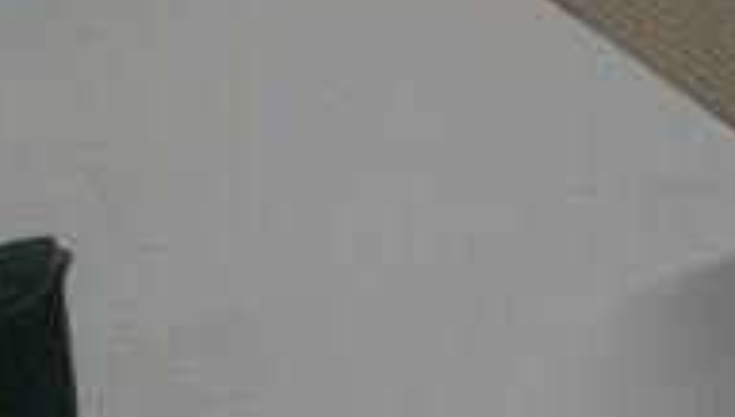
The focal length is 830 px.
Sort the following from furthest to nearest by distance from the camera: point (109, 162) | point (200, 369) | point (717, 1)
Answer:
point (717, 1)
point (109, 162)
point (200, 369)

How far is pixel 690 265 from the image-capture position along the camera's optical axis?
28.6 cm

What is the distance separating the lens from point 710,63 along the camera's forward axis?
408mm

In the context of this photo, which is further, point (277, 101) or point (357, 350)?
point (277, 101)

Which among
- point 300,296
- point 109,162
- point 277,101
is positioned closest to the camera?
point 300,296

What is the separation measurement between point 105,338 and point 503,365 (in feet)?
0.362

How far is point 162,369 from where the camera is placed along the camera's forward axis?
0.711 feet

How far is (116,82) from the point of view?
32.1 centimetres

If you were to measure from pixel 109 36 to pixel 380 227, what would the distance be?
6.03 inches

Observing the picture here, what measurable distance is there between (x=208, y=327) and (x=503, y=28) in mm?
239

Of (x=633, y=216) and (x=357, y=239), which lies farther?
(x=633, y=216)

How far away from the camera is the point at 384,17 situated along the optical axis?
39.7 cm

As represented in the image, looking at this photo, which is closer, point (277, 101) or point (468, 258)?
point (468, 258)

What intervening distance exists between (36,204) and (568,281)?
0.560 feet

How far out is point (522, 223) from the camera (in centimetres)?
28.9

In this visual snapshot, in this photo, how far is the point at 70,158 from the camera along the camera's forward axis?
27.9 centimetres

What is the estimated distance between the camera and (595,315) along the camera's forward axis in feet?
0.850

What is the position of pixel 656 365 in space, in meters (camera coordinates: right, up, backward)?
(0.086, -0.047, -0.246)

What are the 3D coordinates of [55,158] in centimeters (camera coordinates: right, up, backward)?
(-10.4, 1.6, -27.8)

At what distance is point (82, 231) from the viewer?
0.829 ft

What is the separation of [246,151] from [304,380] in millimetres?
105

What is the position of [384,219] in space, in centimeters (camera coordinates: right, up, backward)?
(0.6, -0.4, -27.9)

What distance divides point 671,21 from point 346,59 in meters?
0.191
